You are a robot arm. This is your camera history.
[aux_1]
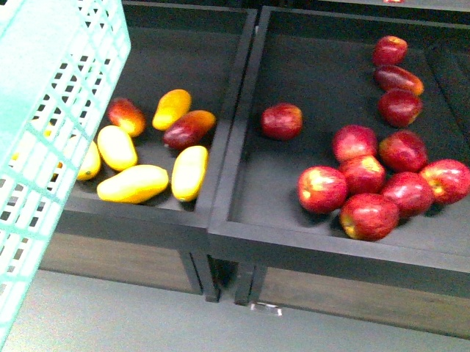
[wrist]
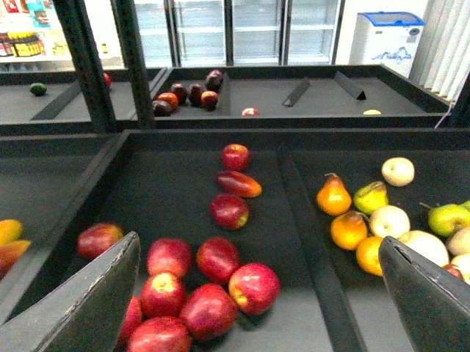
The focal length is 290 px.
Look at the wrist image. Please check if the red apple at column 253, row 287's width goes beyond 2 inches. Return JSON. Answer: {"answer": true}
